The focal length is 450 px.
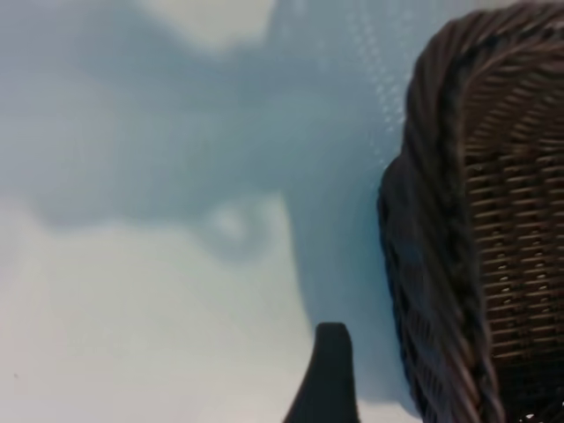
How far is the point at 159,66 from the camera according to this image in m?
0.212

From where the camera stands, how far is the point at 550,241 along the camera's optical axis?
0.789 ft

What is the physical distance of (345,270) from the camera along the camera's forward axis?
0.745 ft

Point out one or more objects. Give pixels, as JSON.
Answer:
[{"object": "woven wall", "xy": [423, 265]}]

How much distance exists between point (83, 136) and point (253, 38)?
92mm

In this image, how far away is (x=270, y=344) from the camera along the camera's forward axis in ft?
0.712

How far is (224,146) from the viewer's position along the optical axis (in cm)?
21.8

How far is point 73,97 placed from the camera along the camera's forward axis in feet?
0.666

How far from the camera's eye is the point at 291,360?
21.9 centimetres

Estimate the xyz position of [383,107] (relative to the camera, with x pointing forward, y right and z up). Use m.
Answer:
(0.236, 0.050, 0.048)

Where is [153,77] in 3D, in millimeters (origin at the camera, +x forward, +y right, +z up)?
(211, -62, 57)

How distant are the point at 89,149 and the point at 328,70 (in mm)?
121

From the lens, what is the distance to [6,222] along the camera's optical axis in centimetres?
19.8

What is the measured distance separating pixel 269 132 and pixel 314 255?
6.4cm

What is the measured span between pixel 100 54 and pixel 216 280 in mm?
115
